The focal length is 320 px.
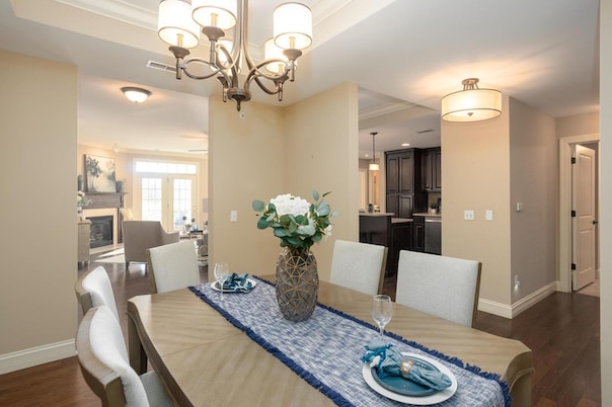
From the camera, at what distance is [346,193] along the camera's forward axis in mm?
3065

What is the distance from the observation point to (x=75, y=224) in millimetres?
2723

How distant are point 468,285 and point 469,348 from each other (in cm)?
44

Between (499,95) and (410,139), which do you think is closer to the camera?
(499,95)

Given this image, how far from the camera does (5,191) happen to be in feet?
8.00

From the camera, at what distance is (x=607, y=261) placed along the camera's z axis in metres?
1.44

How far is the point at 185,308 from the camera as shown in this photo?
1593 millimetres

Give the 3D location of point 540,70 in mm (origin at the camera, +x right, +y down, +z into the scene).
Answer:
(2082, -1181, 2799)

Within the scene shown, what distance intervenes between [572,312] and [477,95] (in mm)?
2775

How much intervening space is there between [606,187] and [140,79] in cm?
349

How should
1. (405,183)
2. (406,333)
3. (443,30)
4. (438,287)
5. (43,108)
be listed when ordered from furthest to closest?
(405,183), (43,108), (443,30), (438,287), (406,333)

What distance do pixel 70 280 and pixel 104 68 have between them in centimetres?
181

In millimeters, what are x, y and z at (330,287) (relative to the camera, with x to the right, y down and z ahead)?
(153, 508, 1948)

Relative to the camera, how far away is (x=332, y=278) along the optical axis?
2.19 m

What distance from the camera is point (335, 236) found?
319 centimetres

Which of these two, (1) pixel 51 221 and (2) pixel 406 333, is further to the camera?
(1) pixel 51 221

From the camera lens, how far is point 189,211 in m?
9.89

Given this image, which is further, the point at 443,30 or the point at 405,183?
the point at 405,183

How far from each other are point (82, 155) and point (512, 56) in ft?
27.5

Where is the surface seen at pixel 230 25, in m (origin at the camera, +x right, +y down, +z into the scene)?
(-0.37, -0.88, 1.60)

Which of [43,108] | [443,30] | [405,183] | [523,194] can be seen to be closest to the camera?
[443,30]

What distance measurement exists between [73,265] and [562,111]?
5688 millimetres

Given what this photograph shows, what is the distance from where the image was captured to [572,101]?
3653mm
